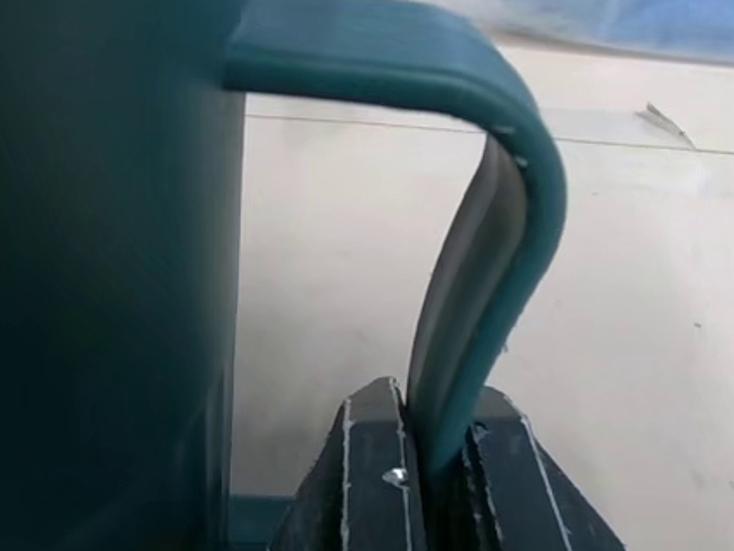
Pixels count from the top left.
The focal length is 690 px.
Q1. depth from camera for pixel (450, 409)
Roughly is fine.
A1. 7 cm

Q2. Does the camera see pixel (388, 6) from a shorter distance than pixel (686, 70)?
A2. yes

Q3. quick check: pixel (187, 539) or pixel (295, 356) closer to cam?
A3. pixel (187, 539)

